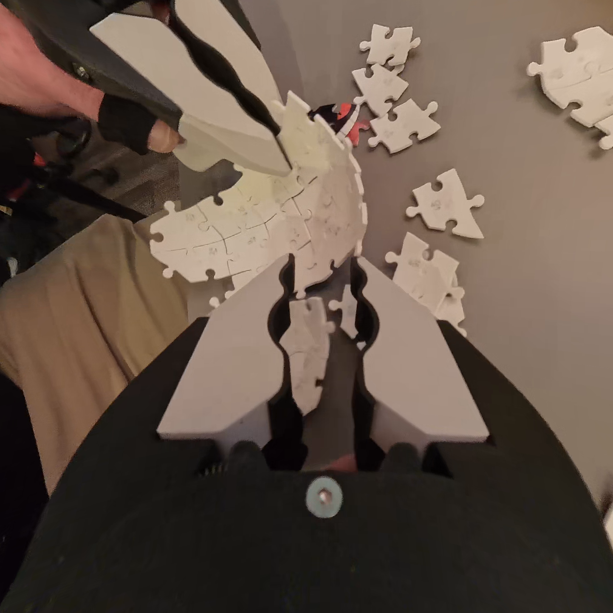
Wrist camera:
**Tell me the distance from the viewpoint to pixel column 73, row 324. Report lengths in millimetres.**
285

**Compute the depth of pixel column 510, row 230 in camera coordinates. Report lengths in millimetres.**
137

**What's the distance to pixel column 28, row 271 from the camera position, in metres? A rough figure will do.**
0.33

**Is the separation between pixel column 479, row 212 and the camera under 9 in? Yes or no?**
yes

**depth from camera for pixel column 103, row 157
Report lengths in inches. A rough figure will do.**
60

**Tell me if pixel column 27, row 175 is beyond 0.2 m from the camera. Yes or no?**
yes

